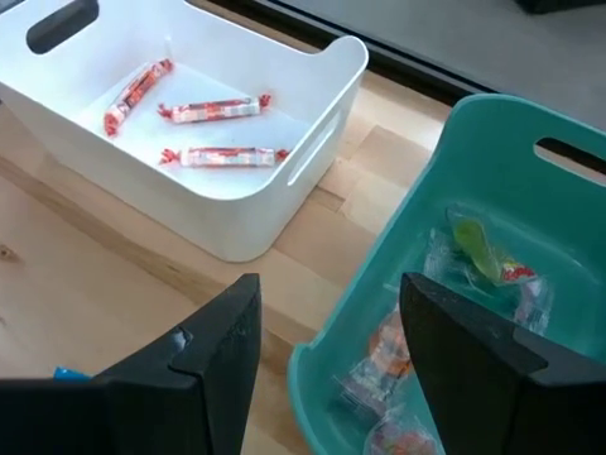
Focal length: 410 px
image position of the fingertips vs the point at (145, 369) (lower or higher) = higher
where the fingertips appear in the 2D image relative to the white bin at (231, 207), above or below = below
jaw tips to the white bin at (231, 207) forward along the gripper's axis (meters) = 0.079
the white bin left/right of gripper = left
